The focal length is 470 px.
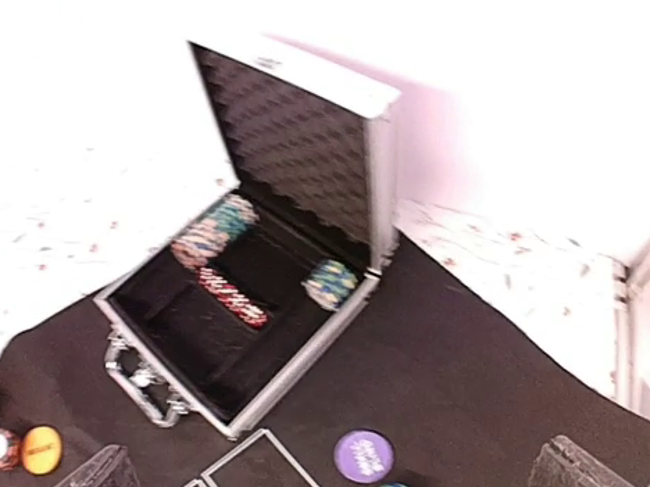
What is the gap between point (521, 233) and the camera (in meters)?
0.519

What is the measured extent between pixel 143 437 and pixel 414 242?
13.65 inches

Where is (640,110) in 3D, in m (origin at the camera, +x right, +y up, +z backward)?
(0.295, 0.123, -0.362)

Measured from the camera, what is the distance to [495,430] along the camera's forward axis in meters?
0.388

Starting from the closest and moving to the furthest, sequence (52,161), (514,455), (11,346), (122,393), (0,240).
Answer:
(514,455), (122,393), (11,346), (0,240), (52,161)

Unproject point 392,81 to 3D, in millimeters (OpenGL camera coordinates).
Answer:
(66, 158, -441)

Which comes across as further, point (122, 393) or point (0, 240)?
point (0, 240)

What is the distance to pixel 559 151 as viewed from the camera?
17.07 inches

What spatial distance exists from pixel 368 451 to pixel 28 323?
39.9cm

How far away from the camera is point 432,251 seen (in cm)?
50.9

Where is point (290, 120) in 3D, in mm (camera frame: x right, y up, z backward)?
(-28, 100, -375)

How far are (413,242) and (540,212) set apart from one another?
0.154 m

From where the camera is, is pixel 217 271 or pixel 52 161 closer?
pixel 217 271

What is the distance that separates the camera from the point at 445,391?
414 millimetres

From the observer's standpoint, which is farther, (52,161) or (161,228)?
(52,161)

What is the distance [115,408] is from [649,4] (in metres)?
0.597

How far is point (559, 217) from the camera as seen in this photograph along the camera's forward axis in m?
0.498

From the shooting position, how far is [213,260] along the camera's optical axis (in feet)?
1.631

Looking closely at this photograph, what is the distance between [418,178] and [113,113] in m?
0.428

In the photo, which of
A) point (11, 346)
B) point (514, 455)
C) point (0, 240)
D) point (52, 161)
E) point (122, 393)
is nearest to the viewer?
point (514, 455)

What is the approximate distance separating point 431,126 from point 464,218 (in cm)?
12.5

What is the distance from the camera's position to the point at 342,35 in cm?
41.7

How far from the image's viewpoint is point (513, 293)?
473 mm
